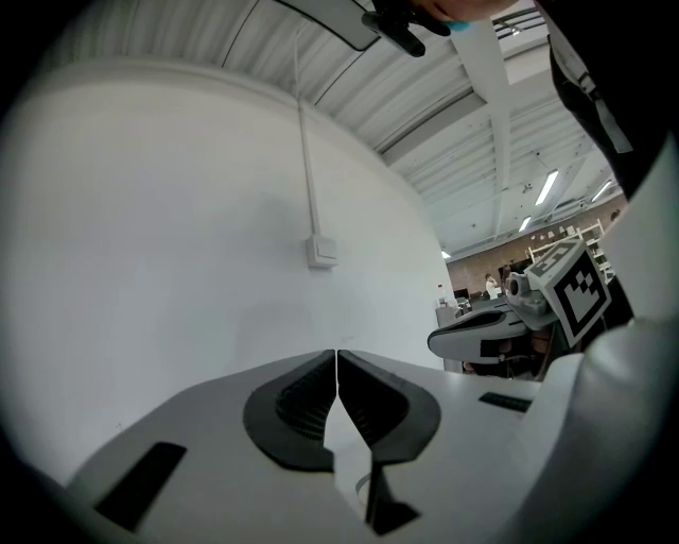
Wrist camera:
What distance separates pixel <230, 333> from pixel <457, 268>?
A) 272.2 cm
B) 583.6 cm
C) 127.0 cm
B)
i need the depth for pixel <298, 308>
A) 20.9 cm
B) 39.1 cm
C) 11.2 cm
B)
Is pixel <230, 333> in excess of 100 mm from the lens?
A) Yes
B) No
A)
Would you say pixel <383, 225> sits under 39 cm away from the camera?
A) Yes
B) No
B)
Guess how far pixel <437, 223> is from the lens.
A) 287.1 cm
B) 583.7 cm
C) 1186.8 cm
A)
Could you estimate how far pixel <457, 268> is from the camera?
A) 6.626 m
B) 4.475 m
B)
